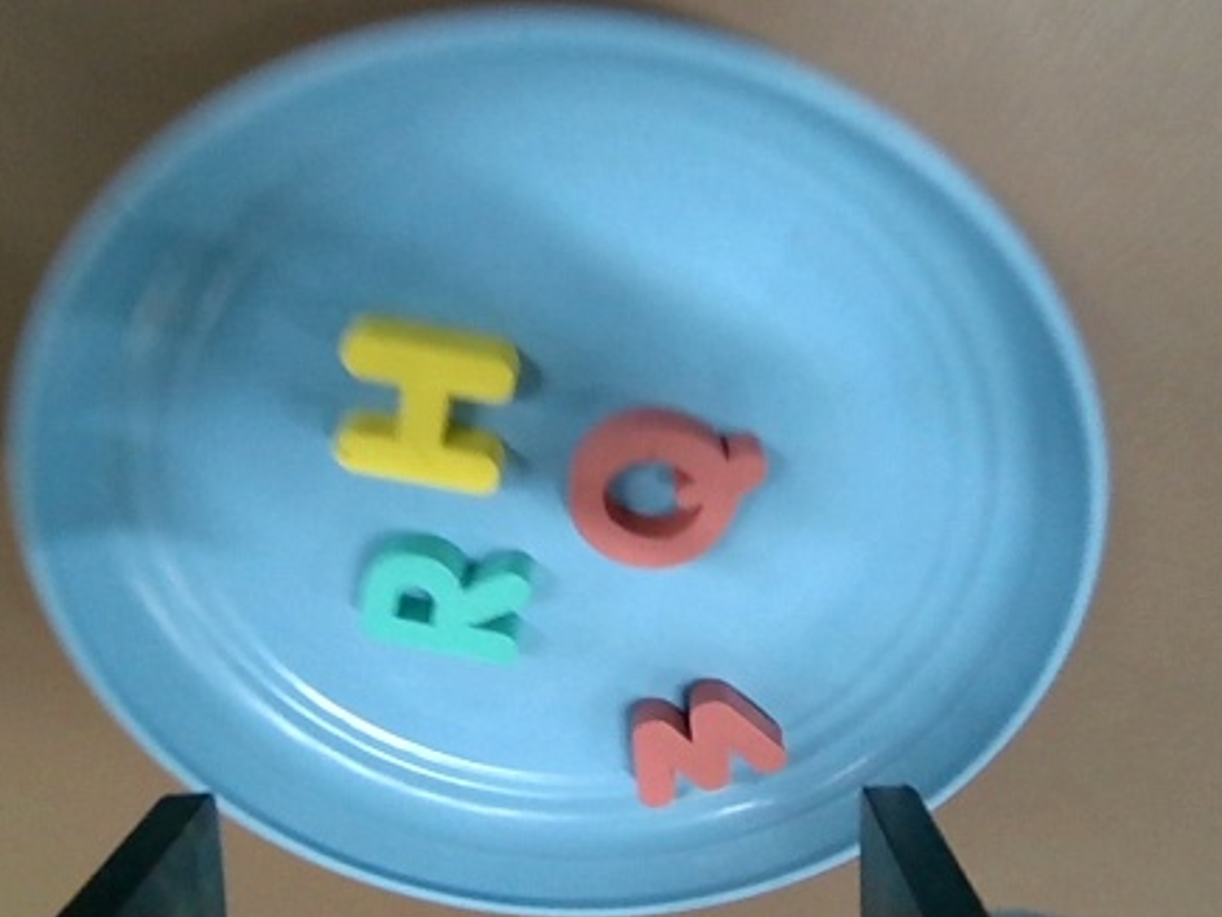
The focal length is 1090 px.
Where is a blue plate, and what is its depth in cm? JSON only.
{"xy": [704, 234], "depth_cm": 18.8}
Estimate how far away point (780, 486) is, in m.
0.21
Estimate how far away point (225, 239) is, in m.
0.18
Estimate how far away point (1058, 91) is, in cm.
18.0
